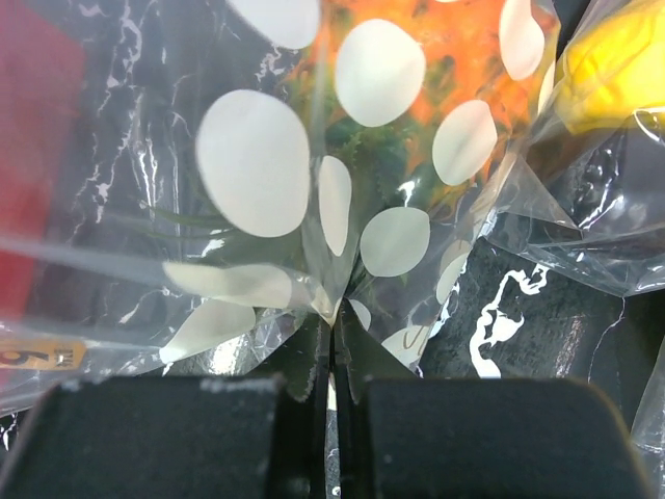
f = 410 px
How much more distant than the spot at [603, 276] is the spot at [628, 421]?
Roughly 4.7 cm.
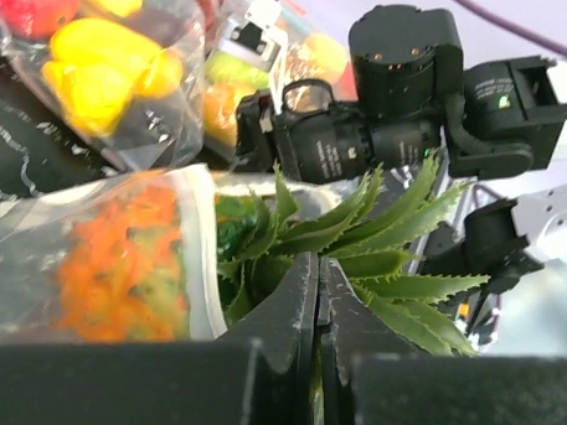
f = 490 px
How much more distant than the spot at [352, 51] is the spot at [555, 265]?
Roughly 49.2 cm.
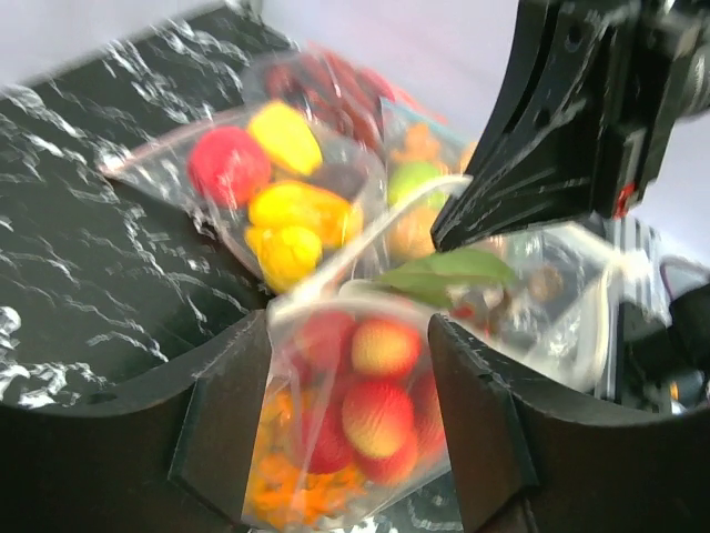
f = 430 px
How much more distant than the spot at [186, 104] is the spot at [342, 41]?
Roughly 20.1 cm.
